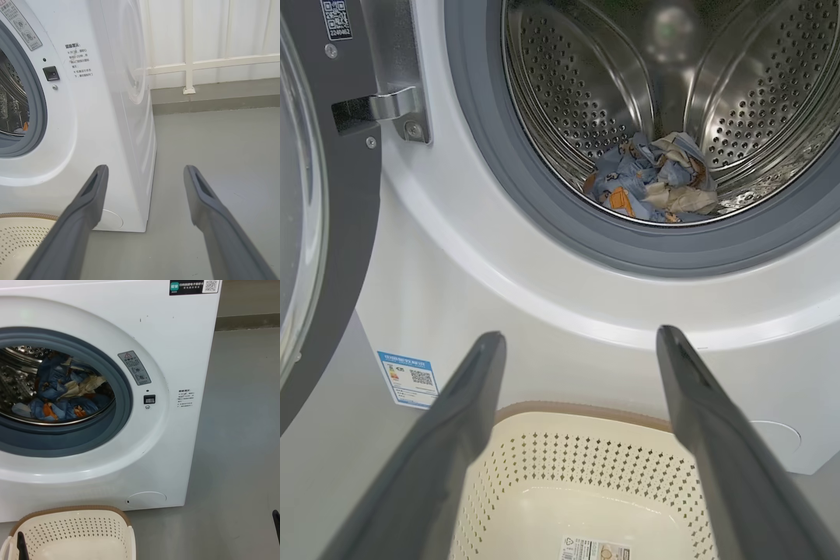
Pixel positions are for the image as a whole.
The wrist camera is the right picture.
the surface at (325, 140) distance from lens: 20.2 centimetres
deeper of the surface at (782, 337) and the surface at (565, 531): the surface at (565, 531)
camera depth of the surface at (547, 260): 33.1 centimetres
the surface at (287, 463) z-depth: 45.7 centimetres
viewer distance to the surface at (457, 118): 26.5 centimetres
